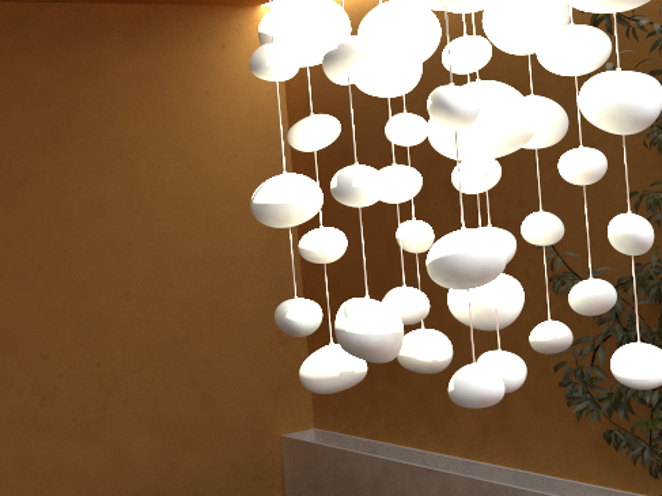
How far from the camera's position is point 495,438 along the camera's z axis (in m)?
6.07

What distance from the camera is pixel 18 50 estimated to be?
641 cm

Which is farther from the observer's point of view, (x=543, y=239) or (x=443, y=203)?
(x=443, y=203)

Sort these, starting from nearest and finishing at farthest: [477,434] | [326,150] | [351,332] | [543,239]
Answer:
1. [351,332]
2. [543,239]
3. [477,434]
4. [326,150]

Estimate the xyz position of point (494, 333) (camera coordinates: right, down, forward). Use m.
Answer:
(0.81, 0.42, 6.01)

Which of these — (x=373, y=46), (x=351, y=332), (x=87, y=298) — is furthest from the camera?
(x=87, y=298)

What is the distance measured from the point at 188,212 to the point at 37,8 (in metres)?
1.42

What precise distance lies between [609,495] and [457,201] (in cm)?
163

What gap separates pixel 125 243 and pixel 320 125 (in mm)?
4844

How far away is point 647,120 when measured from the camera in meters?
1.70

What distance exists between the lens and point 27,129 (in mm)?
6430

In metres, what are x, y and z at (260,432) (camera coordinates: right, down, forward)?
(-0.43, 1.11, 7.22)

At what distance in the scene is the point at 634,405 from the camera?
531 cm

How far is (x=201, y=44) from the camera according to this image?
7040 mm

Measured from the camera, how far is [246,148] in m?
7.20

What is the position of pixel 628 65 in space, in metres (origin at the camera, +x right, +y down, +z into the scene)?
(1.25, -0.77, 5.16)

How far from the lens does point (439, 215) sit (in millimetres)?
6270

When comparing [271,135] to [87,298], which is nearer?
[87,298]

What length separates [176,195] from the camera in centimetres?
693

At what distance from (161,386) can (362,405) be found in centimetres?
117

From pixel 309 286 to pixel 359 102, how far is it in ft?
4.06

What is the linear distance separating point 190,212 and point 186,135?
0.45m
